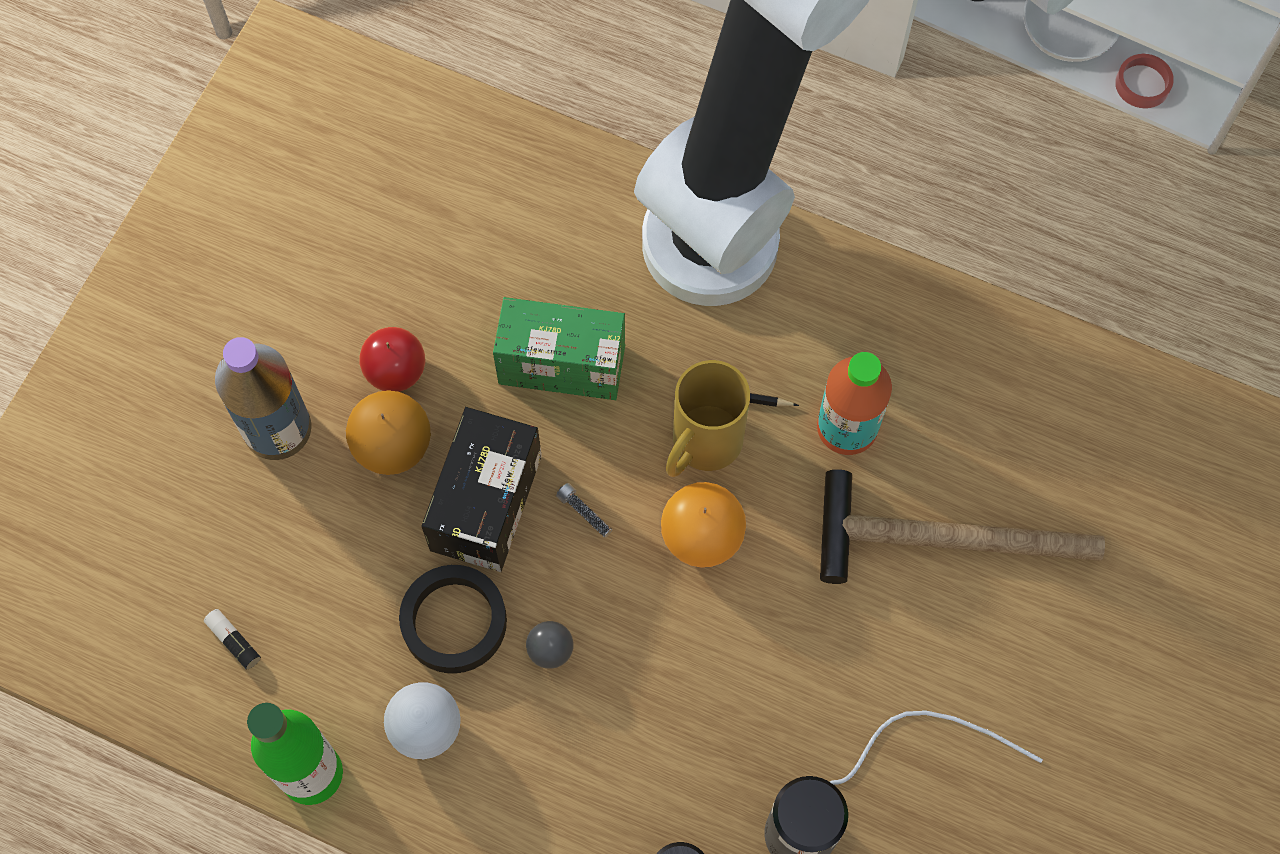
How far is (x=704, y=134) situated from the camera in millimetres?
1722

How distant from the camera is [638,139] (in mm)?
3065

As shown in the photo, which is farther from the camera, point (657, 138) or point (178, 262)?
point (657, 138)

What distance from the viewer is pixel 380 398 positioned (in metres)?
1.799

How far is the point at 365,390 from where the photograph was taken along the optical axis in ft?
6.165

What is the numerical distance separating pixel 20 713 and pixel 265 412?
120.4 cm

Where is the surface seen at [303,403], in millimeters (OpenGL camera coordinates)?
(-334, 23, -1824)

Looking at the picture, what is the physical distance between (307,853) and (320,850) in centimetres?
1.9

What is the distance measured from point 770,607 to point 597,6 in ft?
5.395

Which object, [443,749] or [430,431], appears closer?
[443,749]

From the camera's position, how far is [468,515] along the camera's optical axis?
1745mm

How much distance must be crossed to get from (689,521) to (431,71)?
2.013 ft

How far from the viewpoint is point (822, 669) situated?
1.774 meters

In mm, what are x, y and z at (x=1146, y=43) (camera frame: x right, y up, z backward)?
(800, 606, -2905)

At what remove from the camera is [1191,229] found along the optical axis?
9.862 feet

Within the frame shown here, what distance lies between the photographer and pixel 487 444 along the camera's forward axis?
177.2 cm

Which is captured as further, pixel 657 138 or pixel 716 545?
pixel 657 138
